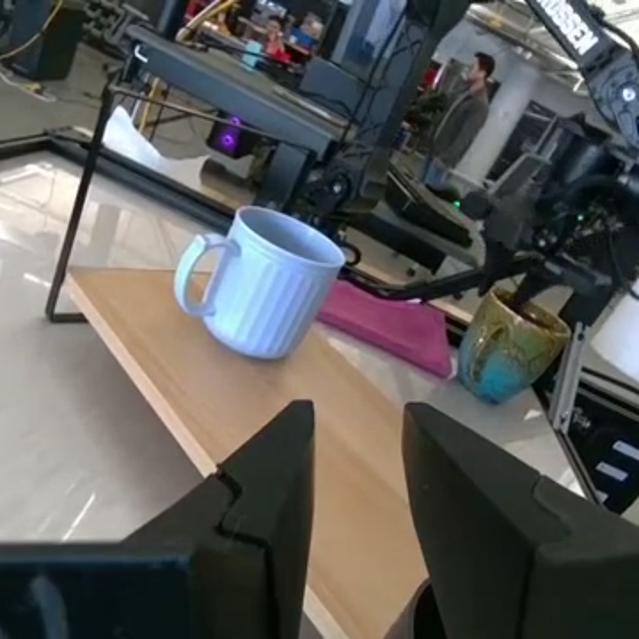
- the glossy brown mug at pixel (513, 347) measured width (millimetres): 99
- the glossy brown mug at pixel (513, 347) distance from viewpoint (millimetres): 649
